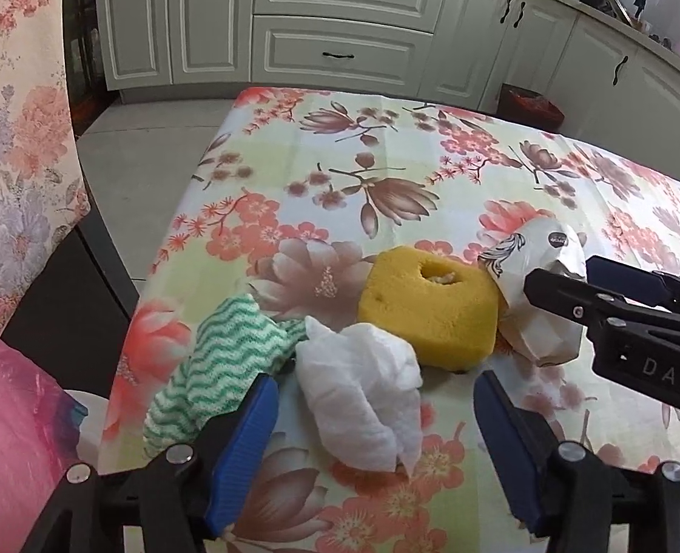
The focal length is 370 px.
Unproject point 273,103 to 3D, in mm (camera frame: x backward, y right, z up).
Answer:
(-336, -68, 169)

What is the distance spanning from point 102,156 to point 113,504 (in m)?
1.615

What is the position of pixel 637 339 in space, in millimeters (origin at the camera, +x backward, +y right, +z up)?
(-92, 96, -20)

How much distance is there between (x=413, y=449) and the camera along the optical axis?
148 millimetres

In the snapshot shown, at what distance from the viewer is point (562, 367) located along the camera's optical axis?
0.618 ft

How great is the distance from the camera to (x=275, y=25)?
4.103 ft

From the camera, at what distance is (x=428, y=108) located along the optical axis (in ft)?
1.191

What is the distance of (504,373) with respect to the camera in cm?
18.4

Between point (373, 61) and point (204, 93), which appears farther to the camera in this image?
point (204, 93)

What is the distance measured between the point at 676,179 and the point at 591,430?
1.026 meters

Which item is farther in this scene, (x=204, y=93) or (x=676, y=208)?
(x=204, y=93)

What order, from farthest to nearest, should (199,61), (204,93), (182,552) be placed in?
(204,93)
(199,61)
(182,552)

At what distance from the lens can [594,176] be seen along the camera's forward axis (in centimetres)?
33.4

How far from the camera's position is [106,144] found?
1308mm

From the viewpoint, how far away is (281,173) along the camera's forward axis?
0.269 m

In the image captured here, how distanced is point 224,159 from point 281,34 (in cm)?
135.7

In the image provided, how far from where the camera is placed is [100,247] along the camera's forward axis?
0.592m

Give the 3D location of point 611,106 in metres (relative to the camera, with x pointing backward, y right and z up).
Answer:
(-0.964, 0.940, 0.619)

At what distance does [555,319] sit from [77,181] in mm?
610

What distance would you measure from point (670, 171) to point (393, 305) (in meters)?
1.110

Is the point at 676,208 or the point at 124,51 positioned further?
the point at 124,51

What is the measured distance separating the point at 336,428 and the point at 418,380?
0.124ft

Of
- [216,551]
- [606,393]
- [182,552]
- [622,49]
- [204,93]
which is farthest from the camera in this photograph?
[204,93]
